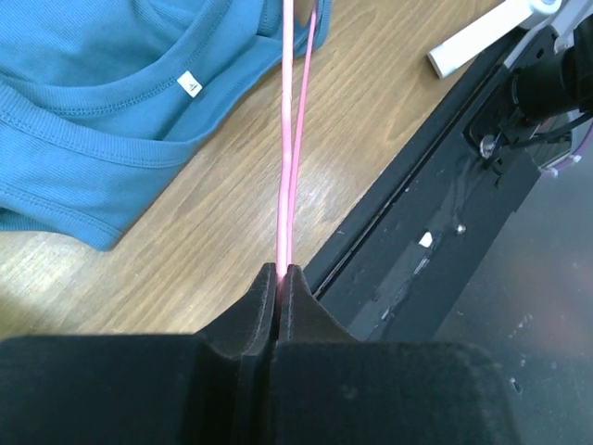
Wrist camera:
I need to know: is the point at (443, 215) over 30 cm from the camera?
Yes.

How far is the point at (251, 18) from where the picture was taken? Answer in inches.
10.8

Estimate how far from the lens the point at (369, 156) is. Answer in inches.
13.7

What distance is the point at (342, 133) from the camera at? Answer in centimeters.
33.9

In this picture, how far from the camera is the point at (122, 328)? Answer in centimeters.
26.8

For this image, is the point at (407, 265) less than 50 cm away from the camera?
Yes.

